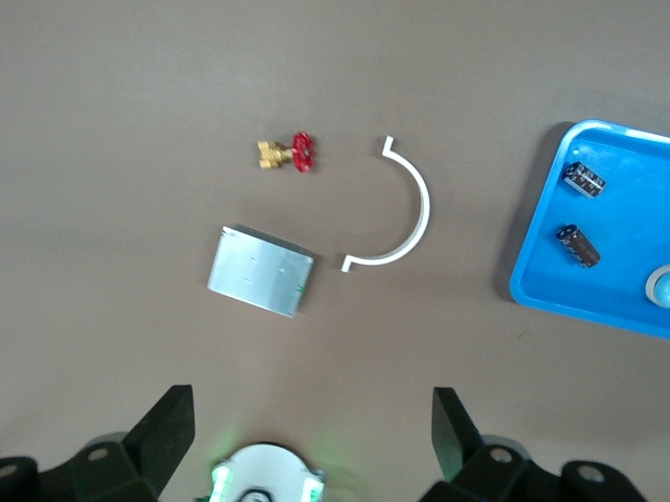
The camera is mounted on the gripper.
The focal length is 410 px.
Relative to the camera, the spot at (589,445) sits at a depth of 68.1 centimetres.
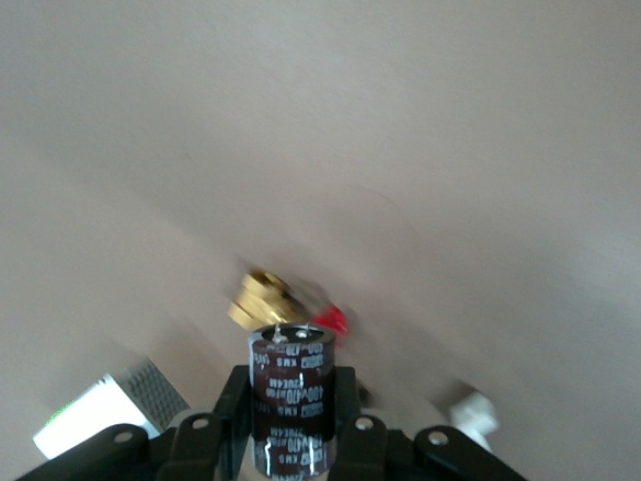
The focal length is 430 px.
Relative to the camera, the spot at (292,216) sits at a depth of 28.7 centimetres.
